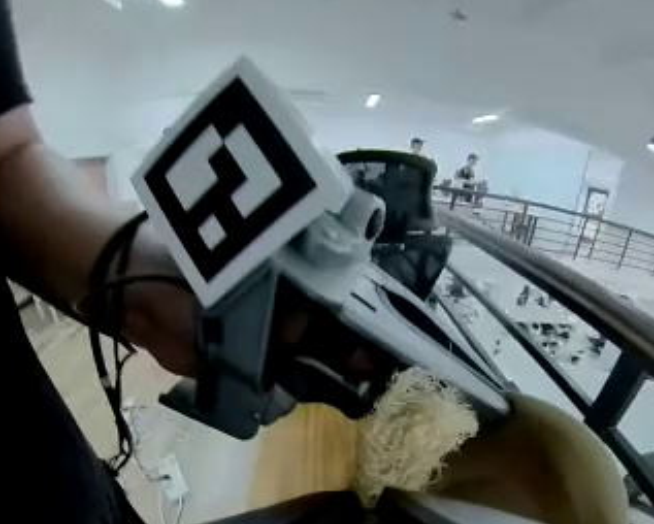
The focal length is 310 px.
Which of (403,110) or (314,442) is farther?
(403,110)

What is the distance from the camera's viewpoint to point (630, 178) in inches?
157.97

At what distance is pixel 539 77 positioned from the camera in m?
3.63

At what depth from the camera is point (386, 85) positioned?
423.9 cm

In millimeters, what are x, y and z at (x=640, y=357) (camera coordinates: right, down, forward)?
(556, 138, 371)

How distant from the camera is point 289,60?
406.5 cm

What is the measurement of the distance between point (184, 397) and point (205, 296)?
6.8cm

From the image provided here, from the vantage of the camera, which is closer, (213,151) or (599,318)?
(213,151)

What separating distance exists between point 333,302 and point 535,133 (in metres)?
5.70

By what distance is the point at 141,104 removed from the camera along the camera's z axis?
14.422 ft

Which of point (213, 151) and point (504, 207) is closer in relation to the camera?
point (213, 151)

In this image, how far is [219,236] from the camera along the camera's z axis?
0.13m

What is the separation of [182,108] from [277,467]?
5293mm

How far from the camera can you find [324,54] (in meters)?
3.96

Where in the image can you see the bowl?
(564, 461)

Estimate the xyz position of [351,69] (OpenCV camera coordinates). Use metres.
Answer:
(0.274, -2.645, 4.098)

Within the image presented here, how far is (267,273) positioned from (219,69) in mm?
5043

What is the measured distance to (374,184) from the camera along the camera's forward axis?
743 mm
